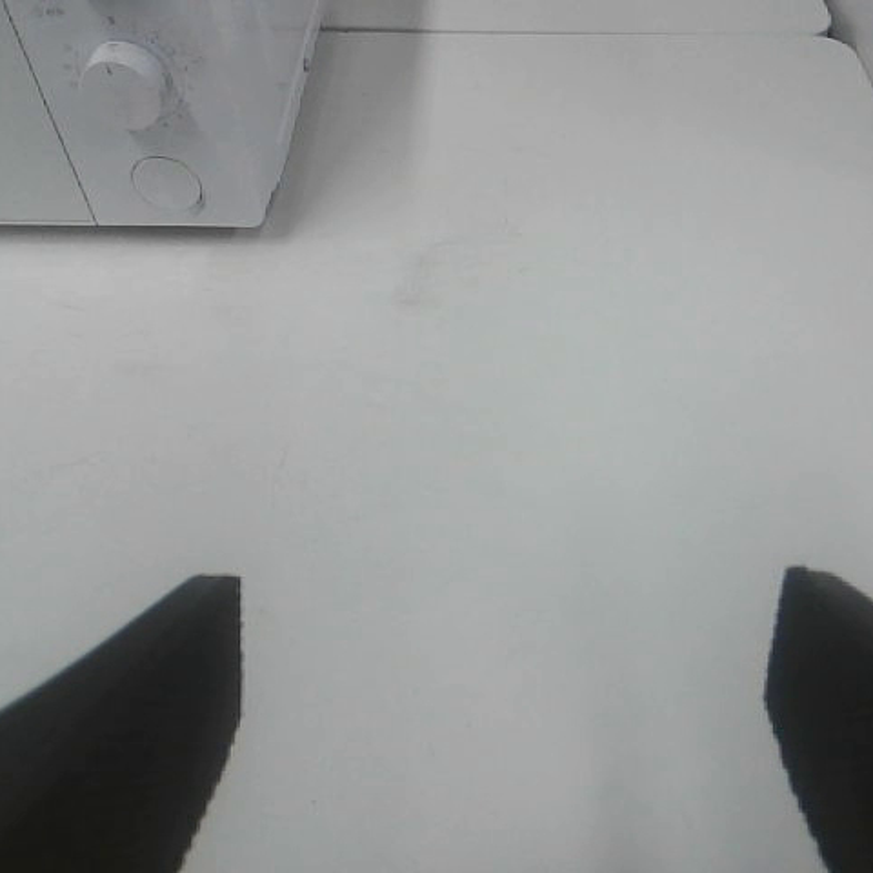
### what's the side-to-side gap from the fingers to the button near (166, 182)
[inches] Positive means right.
-6.8

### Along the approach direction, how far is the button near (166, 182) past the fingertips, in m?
0.398

